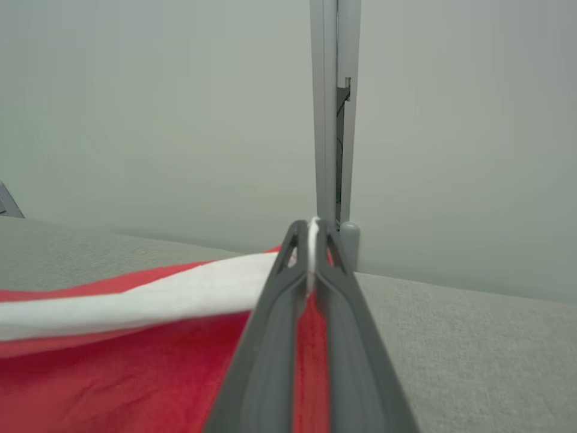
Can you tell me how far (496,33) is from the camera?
1.158 ft

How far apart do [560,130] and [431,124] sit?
17.7 centimetres

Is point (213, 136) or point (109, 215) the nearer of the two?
point (213, 136)

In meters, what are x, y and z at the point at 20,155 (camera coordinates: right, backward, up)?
(-0.663, -0.762, 0.151)

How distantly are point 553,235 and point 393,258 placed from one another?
27.3 centimetres

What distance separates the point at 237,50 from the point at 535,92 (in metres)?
0.443

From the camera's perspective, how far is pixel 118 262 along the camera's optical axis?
0.350 m

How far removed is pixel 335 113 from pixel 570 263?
0.485 meters

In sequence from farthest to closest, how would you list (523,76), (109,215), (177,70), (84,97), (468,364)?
(109,215), (84,97), (177,70), (523,76), (468,364)

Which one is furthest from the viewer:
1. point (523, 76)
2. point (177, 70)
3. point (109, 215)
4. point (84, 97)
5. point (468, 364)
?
point (109, 215)

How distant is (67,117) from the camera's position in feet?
2.124

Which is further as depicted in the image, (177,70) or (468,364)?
(177,70)

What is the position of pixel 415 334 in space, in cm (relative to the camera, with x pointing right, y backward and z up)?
(10.1, -22.9, -9.5)

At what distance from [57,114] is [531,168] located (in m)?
0.906

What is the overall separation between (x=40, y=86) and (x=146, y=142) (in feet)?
0.831

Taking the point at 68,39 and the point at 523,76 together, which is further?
the point at 68,39

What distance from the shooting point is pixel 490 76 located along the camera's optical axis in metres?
0.378

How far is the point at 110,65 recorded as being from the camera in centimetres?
55.2

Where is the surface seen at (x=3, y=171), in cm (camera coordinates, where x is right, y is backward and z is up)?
(-76.0, -82.1, 11.9)

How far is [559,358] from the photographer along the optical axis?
0.651 ft

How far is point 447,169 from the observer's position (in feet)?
1.504

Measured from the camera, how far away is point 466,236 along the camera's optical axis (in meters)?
0.502

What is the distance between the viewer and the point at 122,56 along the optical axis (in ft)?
1.764
